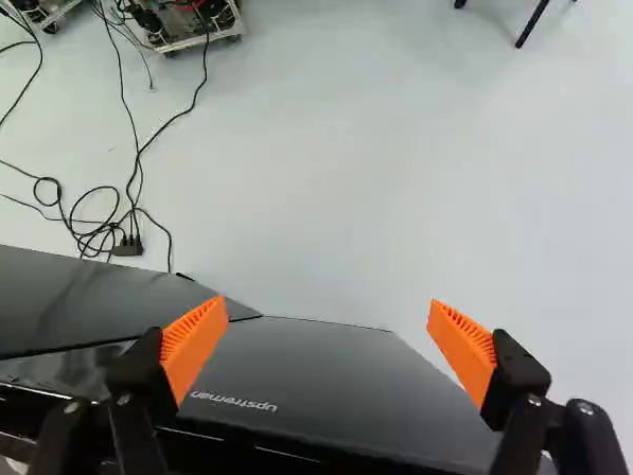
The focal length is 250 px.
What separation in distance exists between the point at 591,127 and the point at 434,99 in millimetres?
622

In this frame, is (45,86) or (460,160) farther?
(45,86)

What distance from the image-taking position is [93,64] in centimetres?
142.0

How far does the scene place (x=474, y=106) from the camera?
103.5 cm

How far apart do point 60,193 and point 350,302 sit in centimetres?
143.8

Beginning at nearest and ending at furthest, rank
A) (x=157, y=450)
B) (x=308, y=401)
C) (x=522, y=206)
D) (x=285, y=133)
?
(x=157, y=450) → (x=308, y=401) → (x=522, y=206) → (x=285, y=133)

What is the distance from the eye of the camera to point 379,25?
120.3 centimetres

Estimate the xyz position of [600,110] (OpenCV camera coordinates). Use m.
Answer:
(1.146, -0.514, 0.945)

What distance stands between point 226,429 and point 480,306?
94.9 centimetres

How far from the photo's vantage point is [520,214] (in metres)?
0.907

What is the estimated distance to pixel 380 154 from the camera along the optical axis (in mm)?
1053

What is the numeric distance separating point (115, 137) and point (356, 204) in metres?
1.207

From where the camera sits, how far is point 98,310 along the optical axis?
403 mm

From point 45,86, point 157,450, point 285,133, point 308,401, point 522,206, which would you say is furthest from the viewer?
point 45,86

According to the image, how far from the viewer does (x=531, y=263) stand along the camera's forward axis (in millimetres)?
860

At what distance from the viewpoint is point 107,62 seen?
1.406m

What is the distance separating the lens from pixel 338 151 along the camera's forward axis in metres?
1.083

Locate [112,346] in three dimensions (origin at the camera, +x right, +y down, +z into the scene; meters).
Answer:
(-0.248, 0.133, 0.314)

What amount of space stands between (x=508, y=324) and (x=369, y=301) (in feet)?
1.578

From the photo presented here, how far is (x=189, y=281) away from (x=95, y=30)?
1.620 meters

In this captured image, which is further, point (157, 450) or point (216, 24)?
point (216, 24)

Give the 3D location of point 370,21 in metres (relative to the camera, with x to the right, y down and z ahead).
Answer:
(0.257, -1.019, 1.215)

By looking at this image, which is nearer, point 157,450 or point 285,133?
point 157,450
